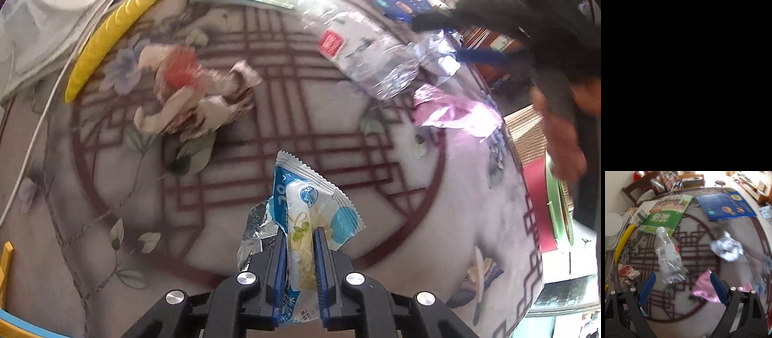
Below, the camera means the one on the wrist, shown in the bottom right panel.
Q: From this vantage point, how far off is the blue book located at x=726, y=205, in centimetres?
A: 26 centimetres
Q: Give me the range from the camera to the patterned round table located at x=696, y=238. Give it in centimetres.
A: 24 centimetres
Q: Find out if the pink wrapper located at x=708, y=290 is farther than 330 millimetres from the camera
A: Nope
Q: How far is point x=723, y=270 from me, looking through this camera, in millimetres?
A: 194 millimetres
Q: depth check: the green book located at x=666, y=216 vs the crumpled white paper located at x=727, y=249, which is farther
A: The green book
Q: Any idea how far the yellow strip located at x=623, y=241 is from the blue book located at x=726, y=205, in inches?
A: 19 inches
